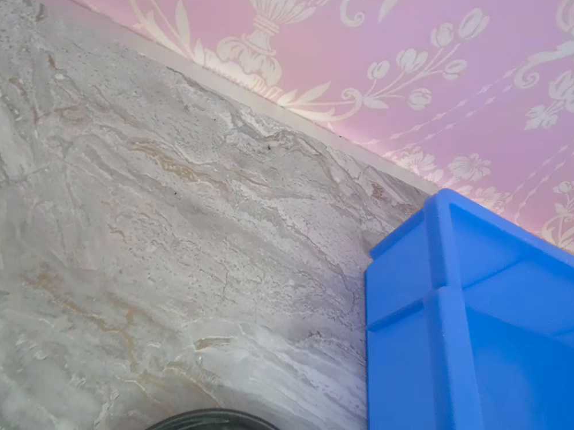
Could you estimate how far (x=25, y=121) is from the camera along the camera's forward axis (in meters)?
0.253

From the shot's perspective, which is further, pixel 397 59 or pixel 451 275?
pixel 397 59

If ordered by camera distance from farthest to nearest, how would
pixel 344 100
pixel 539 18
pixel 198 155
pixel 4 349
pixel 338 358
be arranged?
pixel 344 100 > pixel 539 18 > pixel 198 155 > pixel 338 358 > pixel 4 349

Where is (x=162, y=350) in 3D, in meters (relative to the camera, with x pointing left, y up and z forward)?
(0.075, -0.076, 0.226)

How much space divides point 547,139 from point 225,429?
0.427 m

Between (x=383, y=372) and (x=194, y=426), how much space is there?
0.438 feet

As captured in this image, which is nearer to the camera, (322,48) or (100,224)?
(100,224)

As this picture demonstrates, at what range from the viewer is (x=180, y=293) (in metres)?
0.248

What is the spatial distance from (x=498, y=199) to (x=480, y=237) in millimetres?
247

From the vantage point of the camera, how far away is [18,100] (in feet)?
0.846

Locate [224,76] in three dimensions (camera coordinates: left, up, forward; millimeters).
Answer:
(62, 126, 393)

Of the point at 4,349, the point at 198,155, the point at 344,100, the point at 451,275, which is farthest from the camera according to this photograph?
the point at 344,100

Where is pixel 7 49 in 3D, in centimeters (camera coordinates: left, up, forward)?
(19.3, 10.6, 27.2)

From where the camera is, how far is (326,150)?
39.1 cm

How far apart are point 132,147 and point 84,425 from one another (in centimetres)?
17.3

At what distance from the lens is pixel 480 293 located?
1.156ft

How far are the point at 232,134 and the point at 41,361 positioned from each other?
8.37 inches

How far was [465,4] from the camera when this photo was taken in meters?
0.330

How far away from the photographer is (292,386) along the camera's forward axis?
0.254 m

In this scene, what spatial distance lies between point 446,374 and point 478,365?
17.9 centimetres

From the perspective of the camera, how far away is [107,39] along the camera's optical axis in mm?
320

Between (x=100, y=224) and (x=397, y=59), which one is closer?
(x=100, y=224)

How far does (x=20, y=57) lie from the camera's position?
0.274 meters
